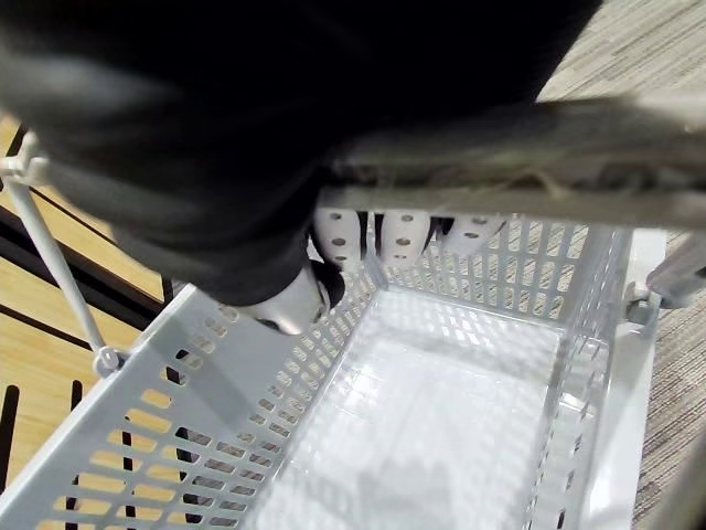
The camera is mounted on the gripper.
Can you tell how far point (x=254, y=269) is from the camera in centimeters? 6.9 centimetres
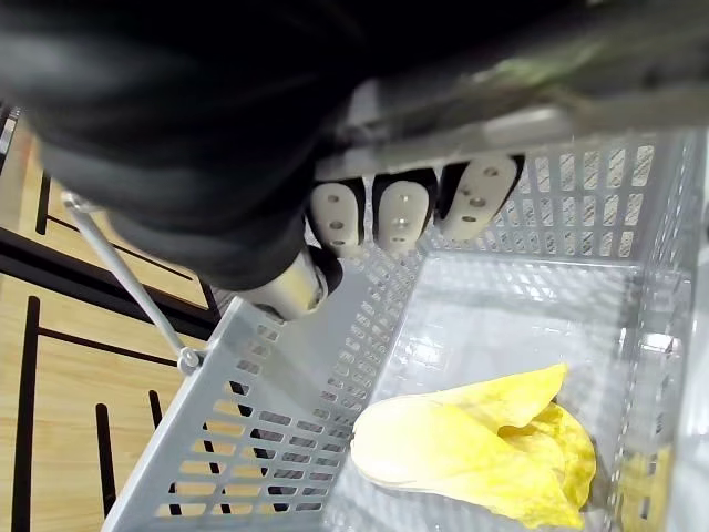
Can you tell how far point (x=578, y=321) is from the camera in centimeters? 26.5 centimetres
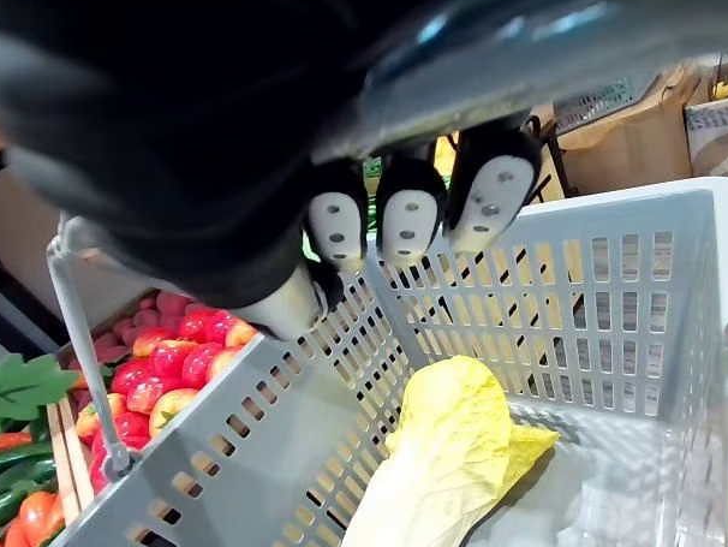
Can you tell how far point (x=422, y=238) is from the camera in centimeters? 10.1 centimetres
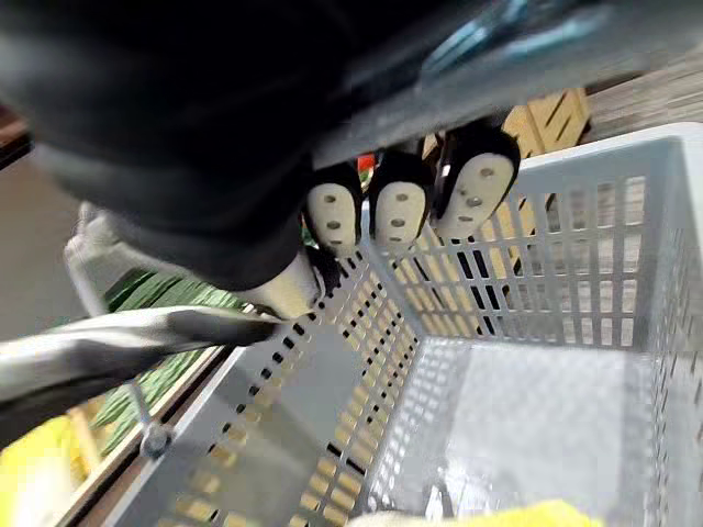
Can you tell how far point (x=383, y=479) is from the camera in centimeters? 30.0 centimetres
